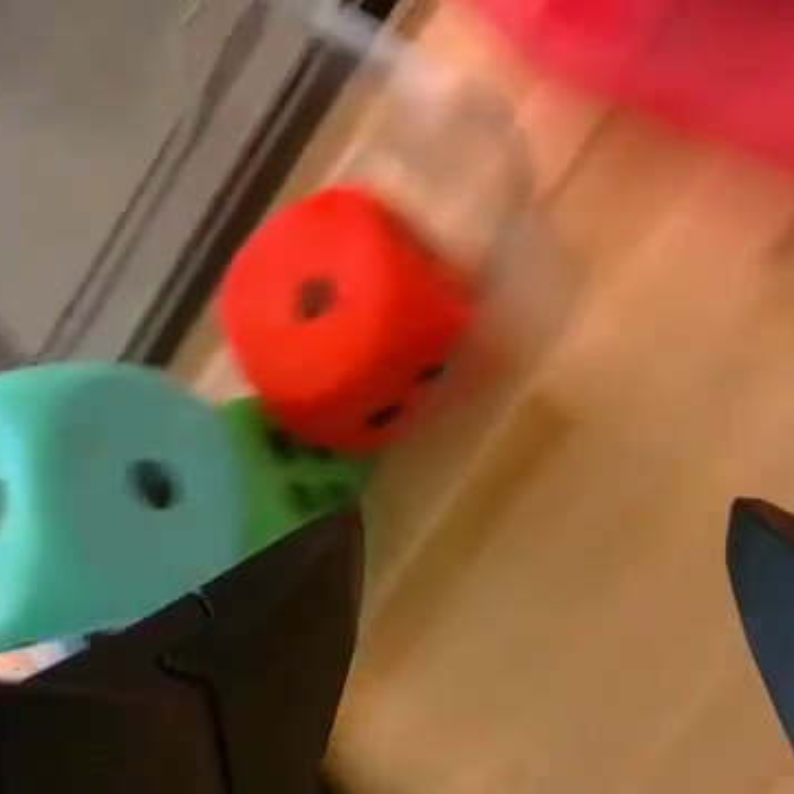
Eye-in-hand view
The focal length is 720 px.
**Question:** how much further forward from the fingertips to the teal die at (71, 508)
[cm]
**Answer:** 8.6 centimetres

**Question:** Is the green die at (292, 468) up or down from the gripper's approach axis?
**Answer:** down

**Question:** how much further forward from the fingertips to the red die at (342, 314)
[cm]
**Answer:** 15.5 centimetres

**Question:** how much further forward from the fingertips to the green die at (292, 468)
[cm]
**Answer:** 16.6 centimetres

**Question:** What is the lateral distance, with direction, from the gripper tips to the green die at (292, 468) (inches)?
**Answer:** 3.5 inches left

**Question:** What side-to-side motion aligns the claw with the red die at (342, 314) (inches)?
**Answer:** 2.4 inches left

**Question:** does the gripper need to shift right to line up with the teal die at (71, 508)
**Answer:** no

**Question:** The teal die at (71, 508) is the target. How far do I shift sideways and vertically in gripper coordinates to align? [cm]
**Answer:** 13.0 centimetres left, 4.4 centimetres down

